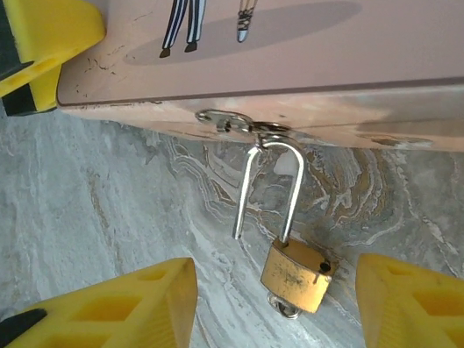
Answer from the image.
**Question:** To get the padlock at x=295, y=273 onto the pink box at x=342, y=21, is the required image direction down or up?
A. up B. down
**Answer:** A. up

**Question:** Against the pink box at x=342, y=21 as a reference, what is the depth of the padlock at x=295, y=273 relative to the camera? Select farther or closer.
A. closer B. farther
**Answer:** B. farther

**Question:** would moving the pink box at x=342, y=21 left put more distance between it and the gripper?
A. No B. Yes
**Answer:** A. No

